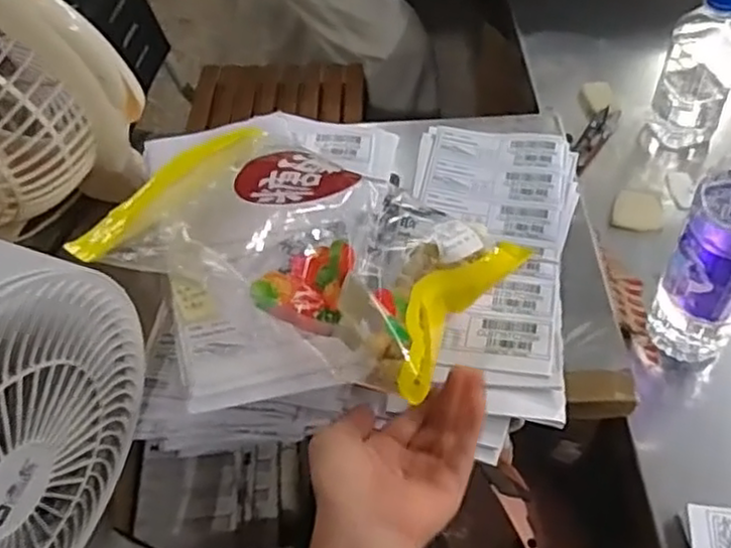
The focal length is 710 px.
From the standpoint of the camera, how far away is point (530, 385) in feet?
1.574

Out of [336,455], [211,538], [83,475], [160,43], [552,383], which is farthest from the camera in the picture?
[160,43]

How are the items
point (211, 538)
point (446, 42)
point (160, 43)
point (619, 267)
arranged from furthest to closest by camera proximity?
point (446, 42), point (160, 43), point (211, 538), point (619, 267)

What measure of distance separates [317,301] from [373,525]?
142 mm

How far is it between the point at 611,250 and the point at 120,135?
43.5 cm

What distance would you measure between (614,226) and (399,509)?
0.391m

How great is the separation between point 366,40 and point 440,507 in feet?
2.851

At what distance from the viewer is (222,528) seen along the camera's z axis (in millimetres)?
946

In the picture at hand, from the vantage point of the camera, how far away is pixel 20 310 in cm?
33.4

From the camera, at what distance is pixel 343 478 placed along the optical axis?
0.370 meters

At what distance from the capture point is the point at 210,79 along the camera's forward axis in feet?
3.858

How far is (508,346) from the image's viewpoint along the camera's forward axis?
19.67 inches

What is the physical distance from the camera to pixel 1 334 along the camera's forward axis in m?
0.326

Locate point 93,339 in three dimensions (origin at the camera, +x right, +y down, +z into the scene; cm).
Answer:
(-15.1, 3.7, 39.5)

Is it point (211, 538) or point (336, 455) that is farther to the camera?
point (211, 538)

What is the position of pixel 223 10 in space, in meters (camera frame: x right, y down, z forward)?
(-0.512, -0.952, 2.570)

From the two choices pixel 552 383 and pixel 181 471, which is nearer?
pixel 552 383

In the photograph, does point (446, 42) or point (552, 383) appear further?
point (446, 42)

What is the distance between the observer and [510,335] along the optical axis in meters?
0.505

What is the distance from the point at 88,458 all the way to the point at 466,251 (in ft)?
0.904

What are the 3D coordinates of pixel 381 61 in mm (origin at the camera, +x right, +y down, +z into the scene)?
(26, -336, 1125)

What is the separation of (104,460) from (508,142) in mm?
423

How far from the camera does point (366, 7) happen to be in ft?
3.563
